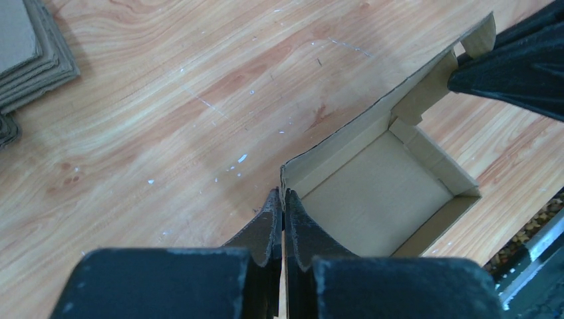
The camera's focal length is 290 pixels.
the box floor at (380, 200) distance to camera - 235 mm.
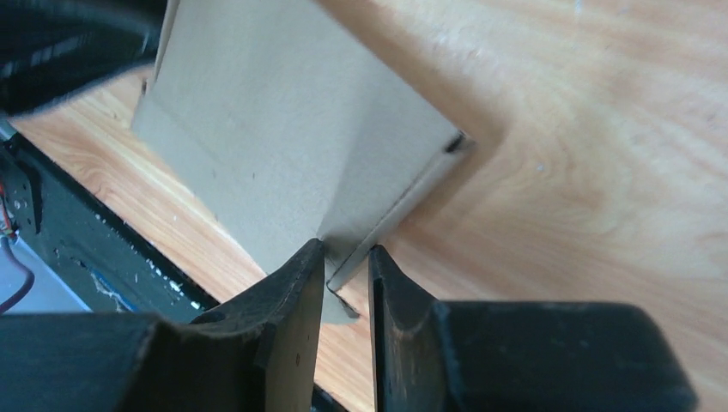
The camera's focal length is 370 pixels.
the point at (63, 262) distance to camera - 353 mm.
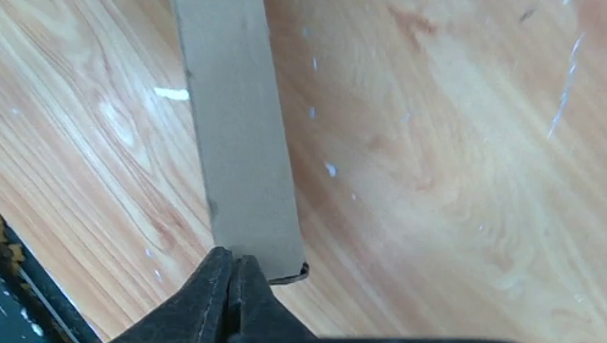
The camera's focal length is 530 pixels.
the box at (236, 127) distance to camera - 151 mm.
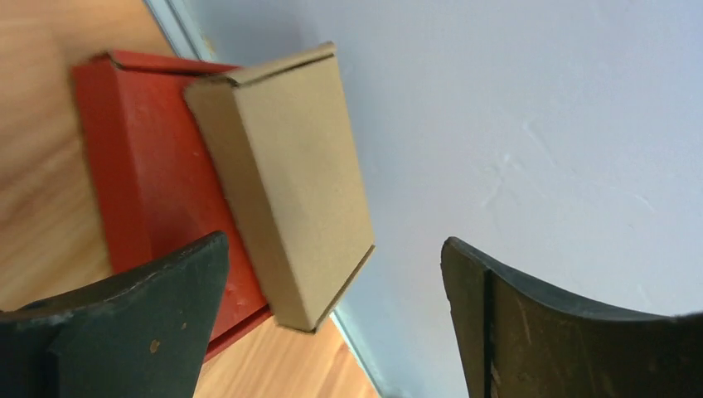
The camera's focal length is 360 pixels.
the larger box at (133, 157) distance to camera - 125 mm.
